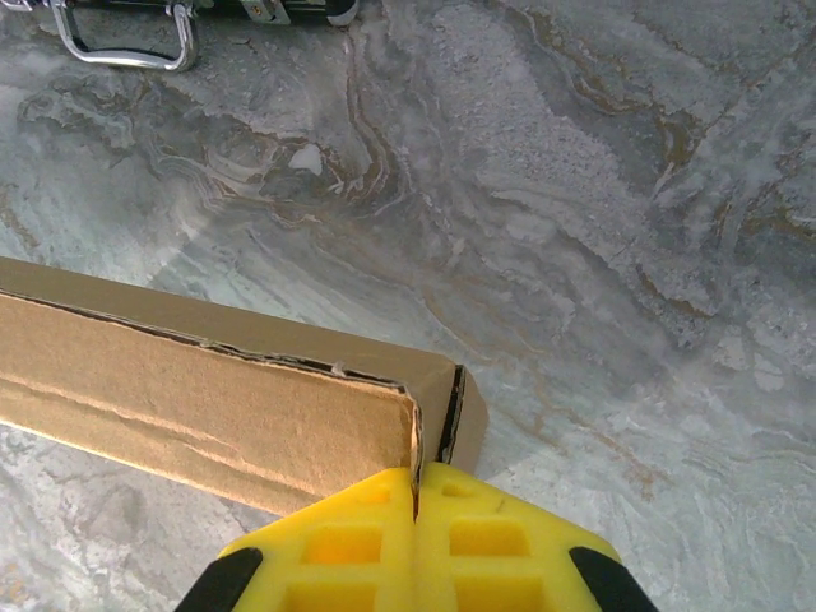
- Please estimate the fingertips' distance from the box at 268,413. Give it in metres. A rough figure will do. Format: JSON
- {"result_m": 0.03}
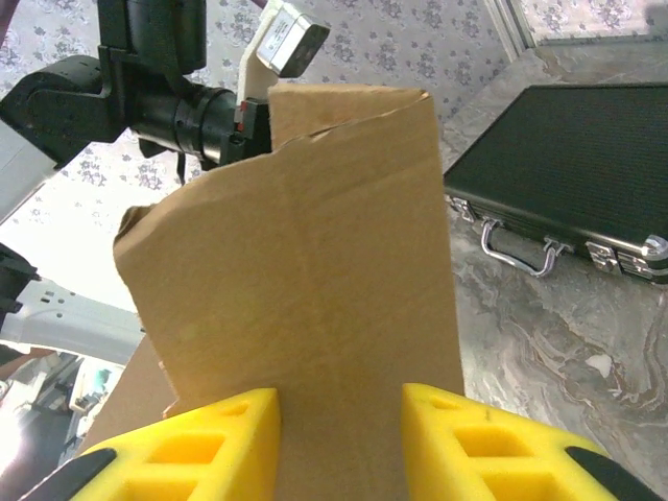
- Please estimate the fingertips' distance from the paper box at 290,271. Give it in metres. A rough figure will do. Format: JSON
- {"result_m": 0.03}
